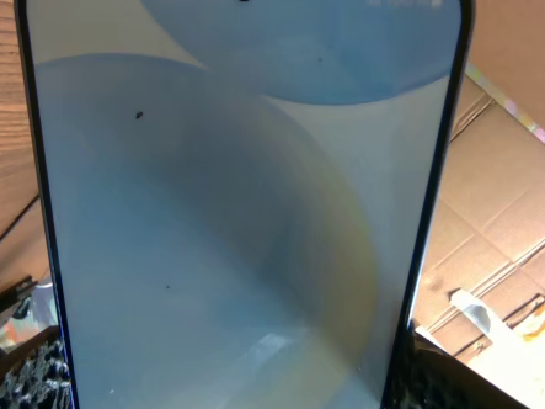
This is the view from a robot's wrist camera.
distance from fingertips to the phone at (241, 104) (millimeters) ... 57
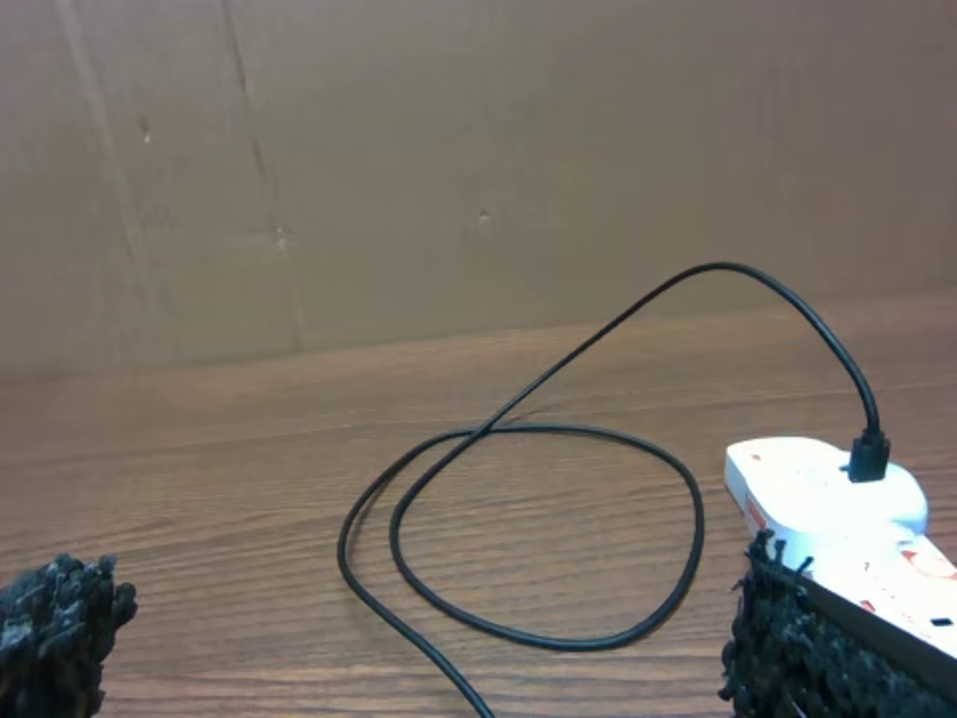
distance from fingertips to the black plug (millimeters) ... 268
